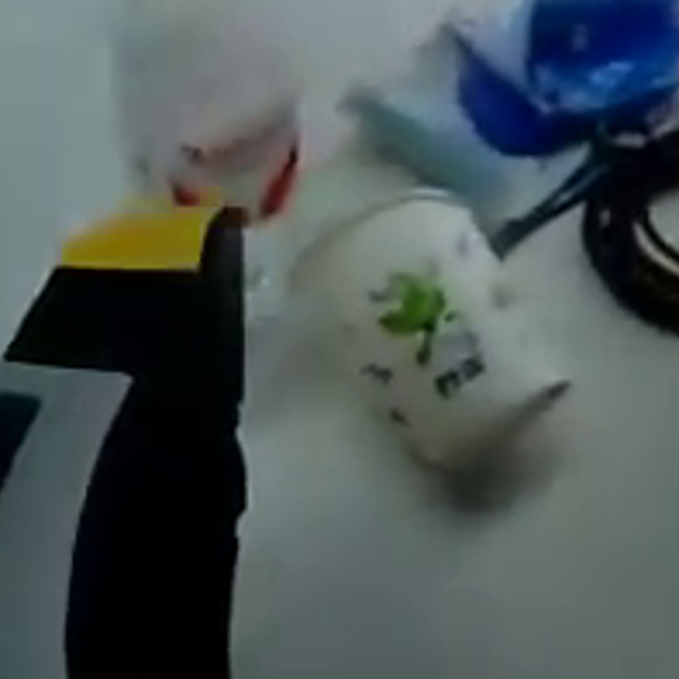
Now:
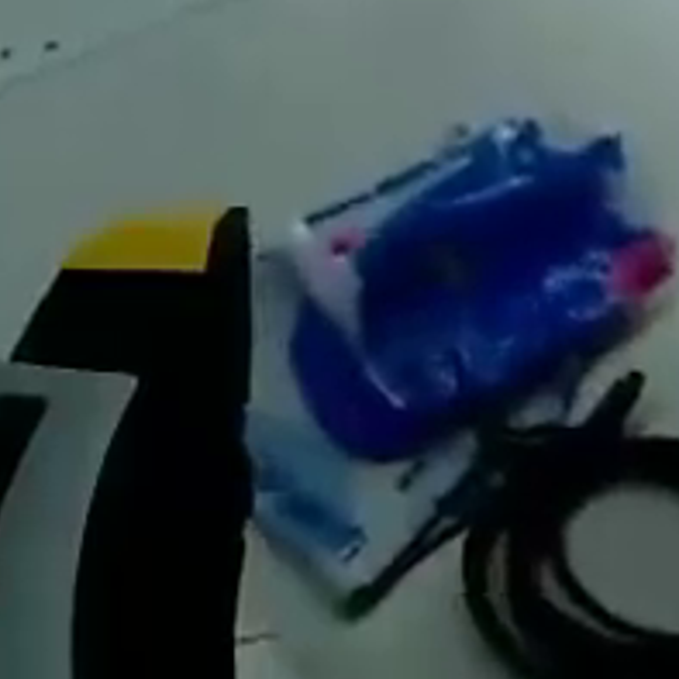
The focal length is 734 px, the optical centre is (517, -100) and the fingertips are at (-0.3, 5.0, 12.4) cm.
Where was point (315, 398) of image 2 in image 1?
[474, 116]
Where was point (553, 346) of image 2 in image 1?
[643, 94]
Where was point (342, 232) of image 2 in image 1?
[493, 15]
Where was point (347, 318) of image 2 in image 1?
[507, 59]
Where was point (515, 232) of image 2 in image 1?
[619, 22]
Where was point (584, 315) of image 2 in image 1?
[664, 80]
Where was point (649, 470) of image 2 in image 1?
out of view
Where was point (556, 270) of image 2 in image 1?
[646, 50]
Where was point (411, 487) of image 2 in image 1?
[547, 170]
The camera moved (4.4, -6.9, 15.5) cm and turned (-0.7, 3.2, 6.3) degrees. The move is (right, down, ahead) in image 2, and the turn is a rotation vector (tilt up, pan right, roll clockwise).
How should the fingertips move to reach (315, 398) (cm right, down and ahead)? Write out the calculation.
Same point in image 1: (474, 116)
Lens distortion: too large to triangulate
Depth by eye ≈ 20.9 cm
Right of the camera ≈ -7.2 cm
Down from the camera ≈ 17.6 cm
From the fingertips = (right, down, depth) - fingertips = (-7.2, 17.6, 20.9) - (-0.3, 5.0, 12.4) = (-6.9, 12.6, 8.5) cm
Between the fingers? no
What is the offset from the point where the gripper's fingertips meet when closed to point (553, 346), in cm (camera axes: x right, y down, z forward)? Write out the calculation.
Same point in image 1: (643, 94)
Lens distortion: too large to triangulate
Depth by eye ≈ 23.3 cm
Right of the camera ≈ 1.3 cm
Down from the camera ≈ 16.3 cm
From the fingertips = (right, down, depth) - fingertips = (1.3, 16.3, 23.3) - (-0.3, 5.0, 12.4) = (1.6, 11.3, 10.9) cm
Between the fingers? no
